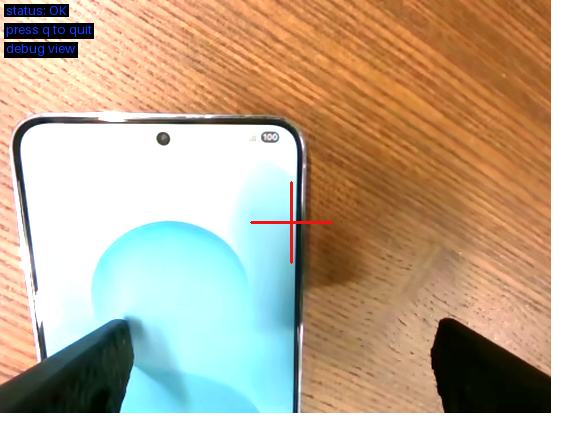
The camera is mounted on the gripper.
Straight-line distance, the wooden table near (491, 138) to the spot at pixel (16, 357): 153 mm.
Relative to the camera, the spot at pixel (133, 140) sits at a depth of 90 mm.
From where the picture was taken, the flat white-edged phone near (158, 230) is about 95 mm away.
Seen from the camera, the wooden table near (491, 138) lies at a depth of 113 mm.
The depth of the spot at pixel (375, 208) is 112 mm.
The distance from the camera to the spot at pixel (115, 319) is 96 mm.
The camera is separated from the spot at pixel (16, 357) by 105 mm.
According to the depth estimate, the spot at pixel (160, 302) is 99 mm from the camera.
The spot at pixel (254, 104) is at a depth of 101 mm.
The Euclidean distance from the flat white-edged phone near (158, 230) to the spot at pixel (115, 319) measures 26 mm.
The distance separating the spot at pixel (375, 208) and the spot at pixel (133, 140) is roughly 70 mm.
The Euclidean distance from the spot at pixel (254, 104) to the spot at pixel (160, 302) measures 58 mm.
